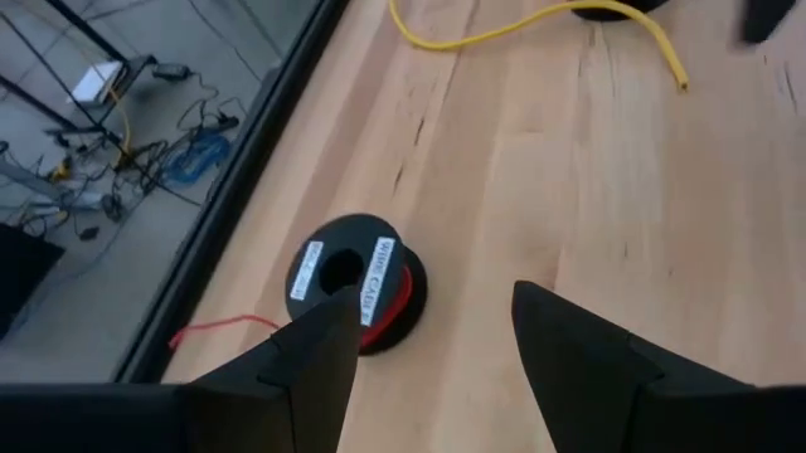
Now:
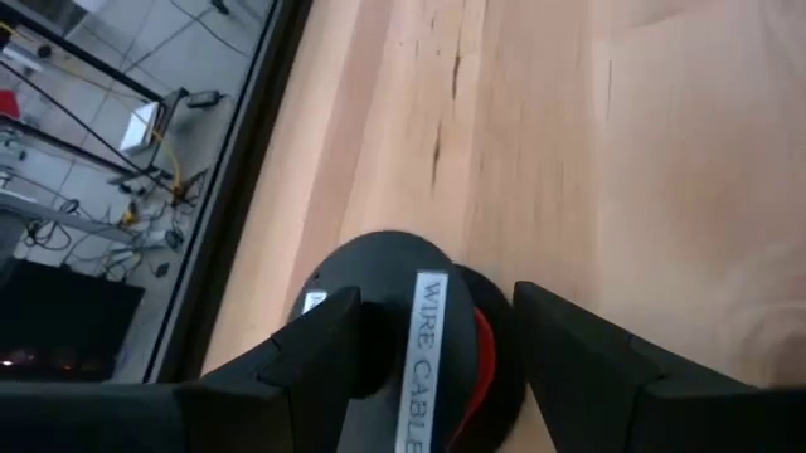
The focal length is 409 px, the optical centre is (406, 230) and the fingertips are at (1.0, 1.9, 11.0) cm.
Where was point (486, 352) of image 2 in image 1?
[406, 283]
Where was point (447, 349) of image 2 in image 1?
[388, 274]
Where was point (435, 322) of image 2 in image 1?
[383, 261]
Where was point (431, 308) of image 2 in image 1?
[382, 254]
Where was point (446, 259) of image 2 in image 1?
[395, 232]
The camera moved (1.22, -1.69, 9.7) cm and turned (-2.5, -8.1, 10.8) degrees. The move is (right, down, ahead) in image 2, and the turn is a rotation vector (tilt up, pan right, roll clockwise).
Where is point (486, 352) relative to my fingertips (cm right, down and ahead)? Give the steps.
Same point in image 1: (406, 283)
Lens distortion: small
With the camera's turn undone = (406, 283) rotated by (2.5, 8.1, -10.8) degrees = (472, 259)
Shift in y = 259 - 352 = -93 px
Pixels from centre = 259 - 230 = 29 px
Depth = (focal length × move down - pixels from centre × move ahead) / shift = (409 × (-1.69) - 29 × 9.7) / (-93) = (-691.21 - 281.3) / (-93) = -972.51 / (-93) = 10.5 cm
Right of the camera = (x - centre x) × depth / focal length = (486 - 406) × 10.5 / 409 = 2.1 cm
Down from the camera = (y - centre y) × depth / focal length = (352 - 230) × 10.5 / 409 = 3.1 cm
From the fingertips = (right, down, depth) - fingertips = (2.1, 3.1, 10.5) - (1.0, 1.9, 11.0) = (1.1, 1.2, -0.5) cm
Between the fingers? maybe
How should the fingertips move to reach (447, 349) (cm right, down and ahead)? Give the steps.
Same point in image 1: (388, 274)
Lens distortion: small
With the camera's turn undone = (388, 274) rotated by (2.5, 8.1, -10.8) degrees = (453, 253)
Shift in y = 253 - 349 = -96 px
Pixels from centre = 253 - 230 = 23 px
Depth = (focal length × move down - pixels from centre × move ahead) / shift = (409 × (-1.69) - 23 × 9.7) / (-96) = (-691.21 - 223.1) / (-96) = -914.31 / (-96) = 9.5 cm
Right of the camera = (x - centre x) × depth / focal length = (447 - 406) × 9.5 / 409 = 1.0 cm
Down from the camera = (y - centre y) × depth / focal length = (349 - 230) × 9.5 / 409 = 2.8 cm
From the fingertips = (right, down, depth) - fingertips = (1.0, 2.8, 9.5) - (1.0, 1.9, 11.0) = (0.0, 0.9, -1.5) cm
Between the fingers? yes
